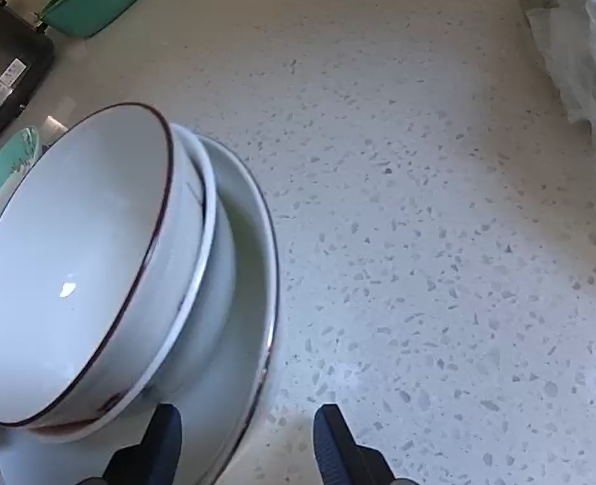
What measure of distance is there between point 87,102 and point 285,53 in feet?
0.790

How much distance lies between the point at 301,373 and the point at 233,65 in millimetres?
208

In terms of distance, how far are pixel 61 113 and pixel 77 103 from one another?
35 millimetres

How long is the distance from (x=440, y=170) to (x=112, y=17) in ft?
1.736

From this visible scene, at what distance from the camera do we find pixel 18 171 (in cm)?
31.5

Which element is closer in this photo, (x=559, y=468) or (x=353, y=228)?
(x=559, y=468)

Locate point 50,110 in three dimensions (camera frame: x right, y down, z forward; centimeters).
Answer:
(-30.2, -18.2, 41.4)

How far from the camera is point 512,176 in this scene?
0.141m

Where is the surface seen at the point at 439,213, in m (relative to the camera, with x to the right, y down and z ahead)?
(0.055, -0.012, 0.147)

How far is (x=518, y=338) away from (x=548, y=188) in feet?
0.199

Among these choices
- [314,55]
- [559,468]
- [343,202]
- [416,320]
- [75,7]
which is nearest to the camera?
[559,468]

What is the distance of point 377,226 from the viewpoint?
0.156m

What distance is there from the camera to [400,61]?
0.191m

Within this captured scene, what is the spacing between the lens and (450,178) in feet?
0.498

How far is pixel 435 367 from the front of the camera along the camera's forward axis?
0.123 meters

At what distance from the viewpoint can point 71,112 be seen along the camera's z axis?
0.371m

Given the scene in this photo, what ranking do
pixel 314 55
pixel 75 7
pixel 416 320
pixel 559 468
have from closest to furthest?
pixel 559 468, pixel 416 320, pixel 314 55, pixel 75 7

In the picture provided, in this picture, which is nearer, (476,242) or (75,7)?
(476,242)

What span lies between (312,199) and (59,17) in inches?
20.44

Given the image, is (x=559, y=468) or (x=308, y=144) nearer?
(x=559, y=468)

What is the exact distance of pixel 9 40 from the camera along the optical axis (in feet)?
1.465

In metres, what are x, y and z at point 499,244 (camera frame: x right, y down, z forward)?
(0.074, -0.002, 0.132)

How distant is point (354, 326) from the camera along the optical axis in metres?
0.142
